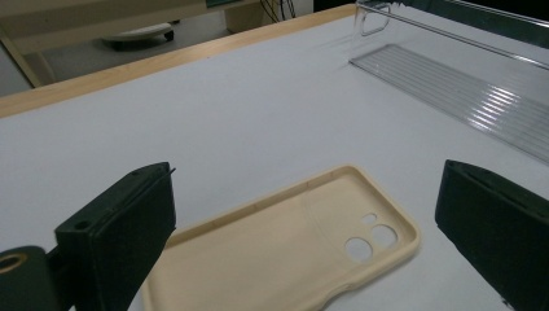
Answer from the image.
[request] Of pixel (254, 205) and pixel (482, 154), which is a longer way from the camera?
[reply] pixel (482, 154)
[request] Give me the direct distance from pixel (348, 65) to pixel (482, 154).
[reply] 18.7 centimeters
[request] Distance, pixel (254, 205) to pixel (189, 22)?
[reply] 225.9 centimeters
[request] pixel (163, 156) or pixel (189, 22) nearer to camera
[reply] pixel (163, 156)
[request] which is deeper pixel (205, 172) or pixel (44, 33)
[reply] pixel (44, 33)
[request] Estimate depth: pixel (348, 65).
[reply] 36.4 centimeters
